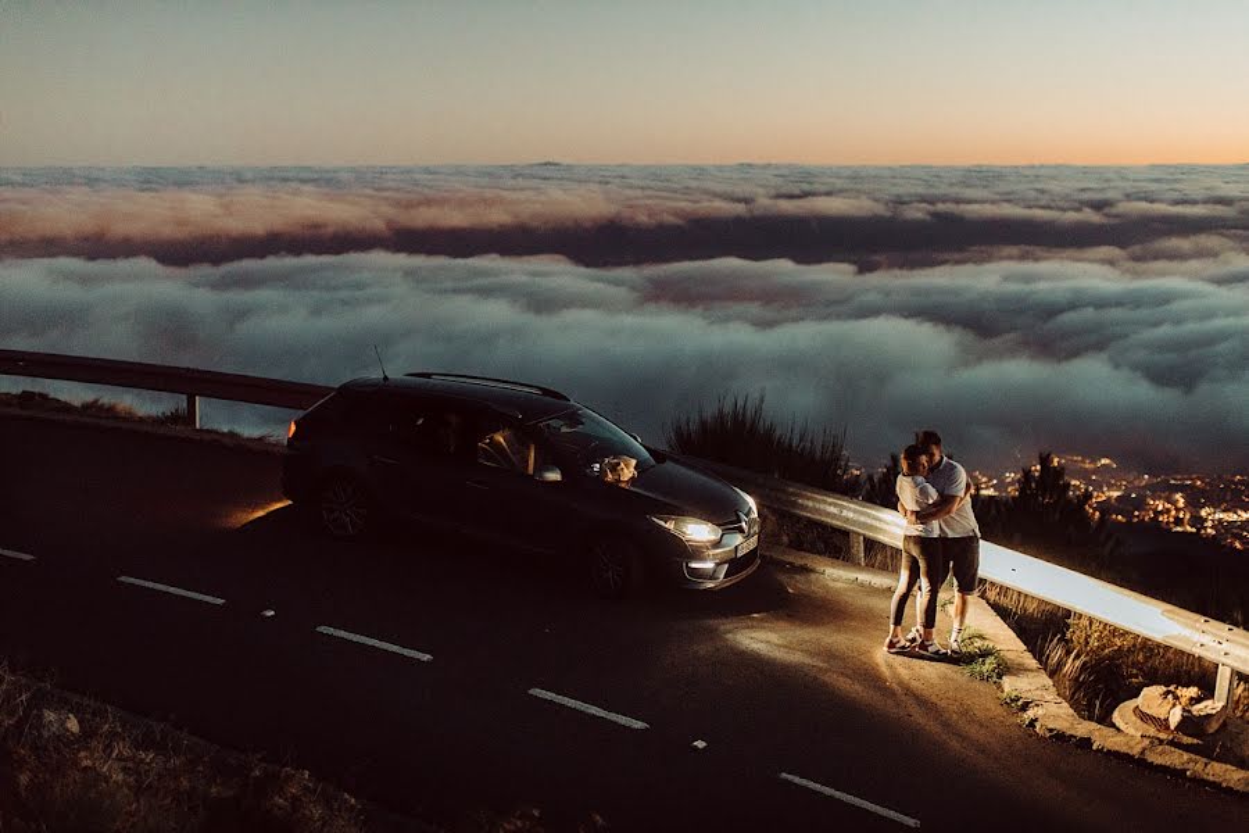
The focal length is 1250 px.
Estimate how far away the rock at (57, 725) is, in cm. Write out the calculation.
Opposite edges: (40, 723), (79, 723)
Actual size ≈ 22.3 cm
Size in pixels = 79 - 40 = 39 px
Depth = focal length * actual size / size in pixels = 1250 * 22.3 / 39 = 714.7 cm
